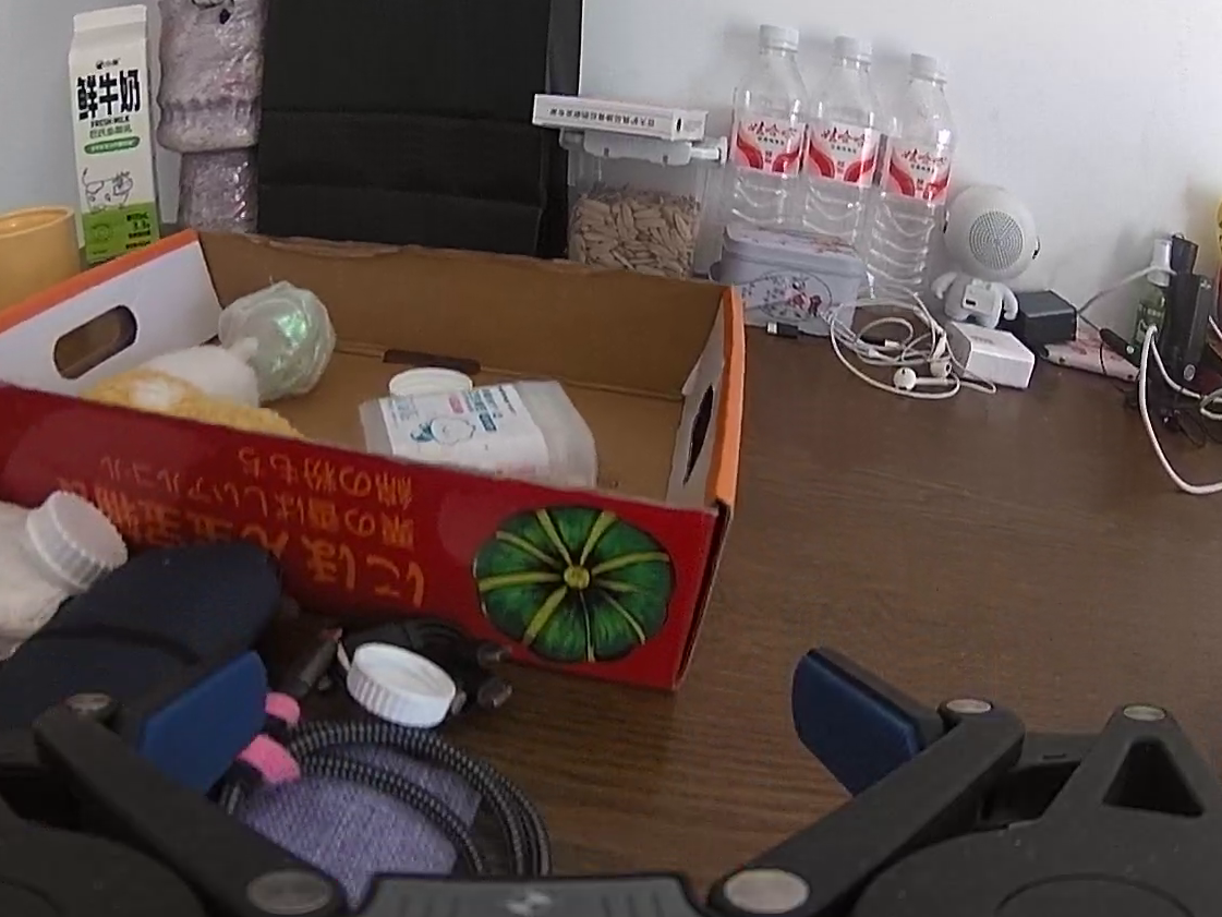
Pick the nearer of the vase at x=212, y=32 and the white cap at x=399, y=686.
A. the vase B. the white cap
B

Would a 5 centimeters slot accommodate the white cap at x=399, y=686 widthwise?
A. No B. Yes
B

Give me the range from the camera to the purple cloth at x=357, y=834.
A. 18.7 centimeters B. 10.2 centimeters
A

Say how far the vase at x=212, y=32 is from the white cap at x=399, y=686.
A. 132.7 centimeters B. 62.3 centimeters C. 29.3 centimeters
B

